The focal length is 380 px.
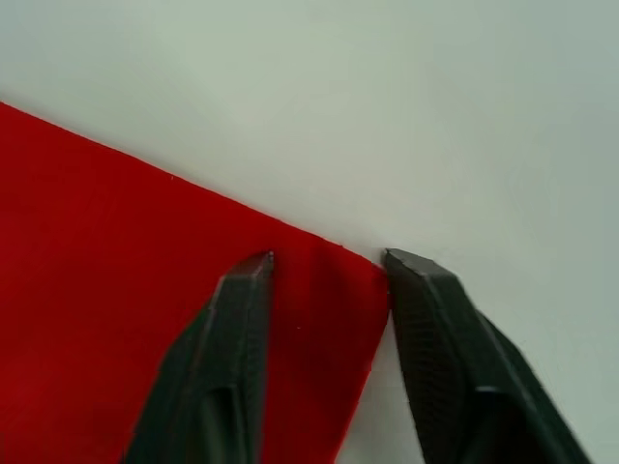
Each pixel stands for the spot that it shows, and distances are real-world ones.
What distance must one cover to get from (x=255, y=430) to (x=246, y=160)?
66mm

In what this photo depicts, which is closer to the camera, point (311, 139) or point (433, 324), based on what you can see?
point (433, 324)

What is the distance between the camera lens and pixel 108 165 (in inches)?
4.19

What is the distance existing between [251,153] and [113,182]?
1.56 inches

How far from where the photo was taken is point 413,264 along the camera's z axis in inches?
3.35

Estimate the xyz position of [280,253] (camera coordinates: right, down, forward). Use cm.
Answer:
(-0.8, 0.7, 10.2)

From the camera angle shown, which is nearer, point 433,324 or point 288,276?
point 433,324

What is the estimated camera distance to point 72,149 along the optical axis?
4.21 inches

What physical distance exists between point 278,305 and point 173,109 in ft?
0.21

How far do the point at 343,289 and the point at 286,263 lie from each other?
0.02 m

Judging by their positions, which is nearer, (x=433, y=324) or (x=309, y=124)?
(x=433, y=324)

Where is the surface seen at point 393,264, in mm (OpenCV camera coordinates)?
(20, 9, 92)

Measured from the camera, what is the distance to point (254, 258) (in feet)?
0.29

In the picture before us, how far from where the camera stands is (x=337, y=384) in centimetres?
8.9

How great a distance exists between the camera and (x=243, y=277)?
75 mm

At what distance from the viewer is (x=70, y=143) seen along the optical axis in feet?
0.35

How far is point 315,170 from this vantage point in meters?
0.10

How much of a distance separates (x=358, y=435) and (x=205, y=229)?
0.210 ft

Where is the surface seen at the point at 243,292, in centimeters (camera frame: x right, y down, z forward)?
(-1.2, 1.2, 7.1)

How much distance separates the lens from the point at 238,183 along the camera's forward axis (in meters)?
0.10
